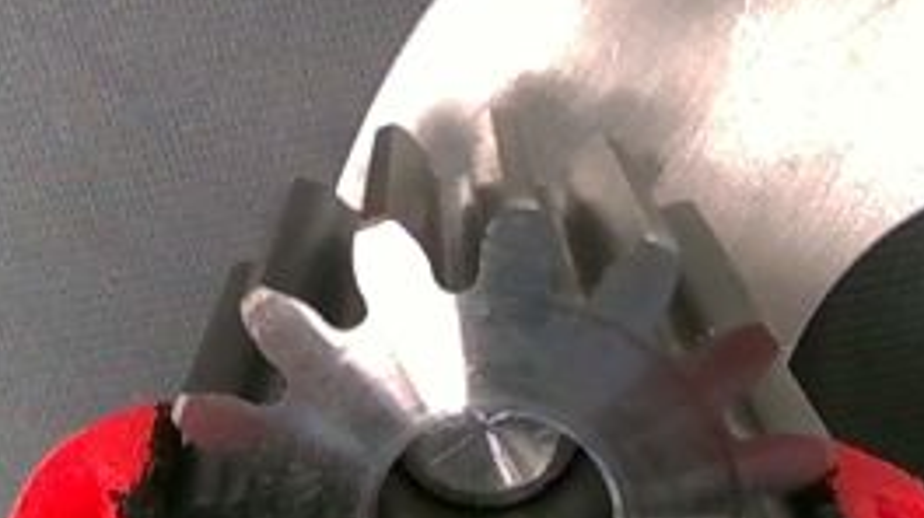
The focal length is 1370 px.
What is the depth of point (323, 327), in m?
0.08
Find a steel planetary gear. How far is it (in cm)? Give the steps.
Location: (498, 512)
Endpoints: (191, 448), (795, 487)
Apparent size = √((795 − 191)² + (487 − 448)²) = 605 px
Actual size ≈ 3.8 cm
Depth = focal length × actual size ÷ apparent size = 1370 × 3.8 ÷ 605 = 8.6 cm
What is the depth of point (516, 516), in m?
0.09
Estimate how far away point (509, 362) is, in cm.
8.2
